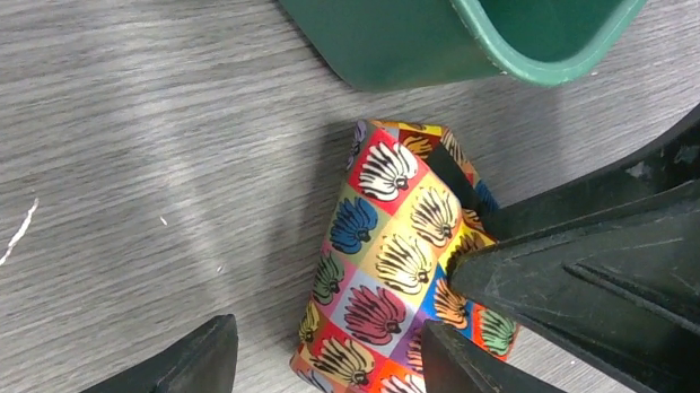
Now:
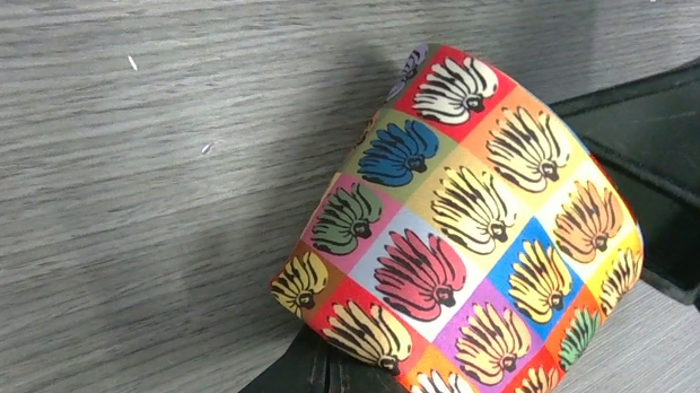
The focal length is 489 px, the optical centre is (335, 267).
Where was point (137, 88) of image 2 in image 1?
[167, 237]
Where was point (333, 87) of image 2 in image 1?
[312, 206]
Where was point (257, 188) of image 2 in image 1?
[261, 289]
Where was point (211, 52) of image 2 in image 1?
[217, 201]
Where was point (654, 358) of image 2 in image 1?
hidden
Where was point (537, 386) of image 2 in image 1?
out of view
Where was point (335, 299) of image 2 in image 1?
moved
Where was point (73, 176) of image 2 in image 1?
[130, 303]
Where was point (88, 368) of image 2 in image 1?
out of view
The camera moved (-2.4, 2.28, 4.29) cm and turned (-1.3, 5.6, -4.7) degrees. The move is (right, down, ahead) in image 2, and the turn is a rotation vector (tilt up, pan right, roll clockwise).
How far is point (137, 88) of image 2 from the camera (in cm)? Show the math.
Same point in image 1: (167, 237)
Lens distortion: small
Without the rotation = (167, 237) rotated by (1.3, -5.6, 4.7) degrees = (115, 208)
Shift in y = 208 - 88 = 120 px
Pixels from centre = 208 - 267 = -59 px
Depth = (focal length * move down - pixels from centre * move ahead) / shift = (489 * 2.28 - (-59) * 4.29) / 120 = (1114.92 - (-253.11)) / 120 = 1368.03 / 120 = 11.4 cm
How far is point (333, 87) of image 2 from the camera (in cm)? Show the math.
Same point in image 1: (312, 206)
Lens distortion: small
Without the rotation = (312, 206) rotated by (1.3, -5.6, 4.7) degrees = (269, 190)
Shift in y = 190 - 87 = 103 px
Pixels from centre = 190 - 267 = -77 px
Depth = (focal length * move down - pixels from centre * move ahead) / shift = (489 * 2.28 - (-77) * 4.29) / 103 = (1114.92 - (-330.33)) / 103 = 1445.25 / 103 = 14.0 cm
